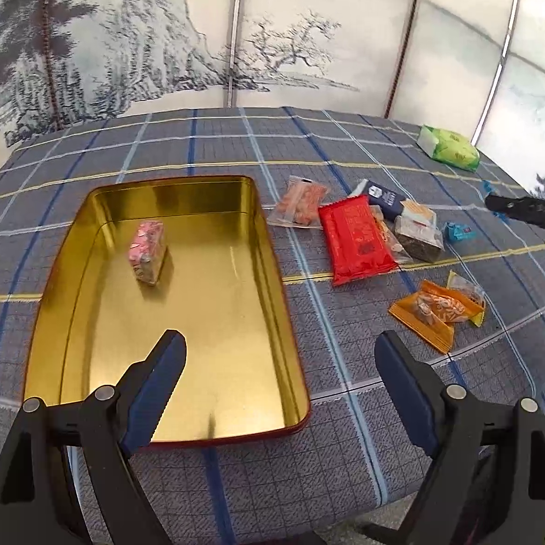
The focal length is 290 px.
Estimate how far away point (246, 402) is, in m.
0.178
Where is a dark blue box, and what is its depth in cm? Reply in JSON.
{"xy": [383, 196], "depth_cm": 35.6}
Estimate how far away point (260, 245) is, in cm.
25.2
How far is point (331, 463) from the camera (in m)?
0.152
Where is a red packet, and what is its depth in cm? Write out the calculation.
Position in the image: (355, 240)
Edges: (326, 246), (381, 231)
Size in the image = √((381 - 326)² + (246 - 231)²) = 57 px
Real size ≈ 5.8 cm
Distance from the camera = focal length × real size / size in the image = 290 × 5.8 / 57 = 29.5 cm
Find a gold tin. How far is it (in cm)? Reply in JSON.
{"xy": [52, 277], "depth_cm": 17.1}
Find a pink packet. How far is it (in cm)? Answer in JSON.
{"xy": [147, 257], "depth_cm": 21.6}
